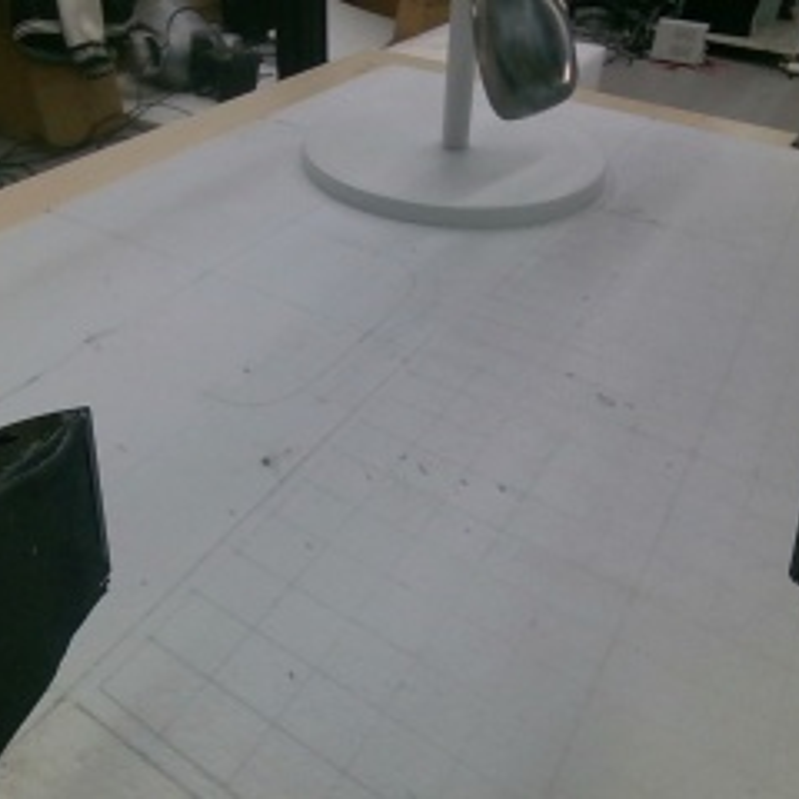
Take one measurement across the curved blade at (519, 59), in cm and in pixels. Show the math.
True size ≈ 5.0 cm
Endpoints: (481, 59), (574, 59)
Apparent size = 574 - 481 = 93 px
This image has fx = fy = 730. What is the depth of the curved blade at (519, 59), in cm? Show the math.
Depth = focal length × true size / apparent size = 730 × 5.0 / 93 = 39.2 cm
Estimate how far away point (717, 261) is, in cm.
40.9
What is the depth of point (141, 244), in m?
0.406
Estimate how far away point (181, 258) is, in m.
0.394
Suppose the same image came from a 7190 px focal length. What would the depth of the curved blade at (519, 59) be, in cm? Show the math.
Depth = focal length × true size / apparent size = 7190 × 5.0 / 93 = 386.6 cm
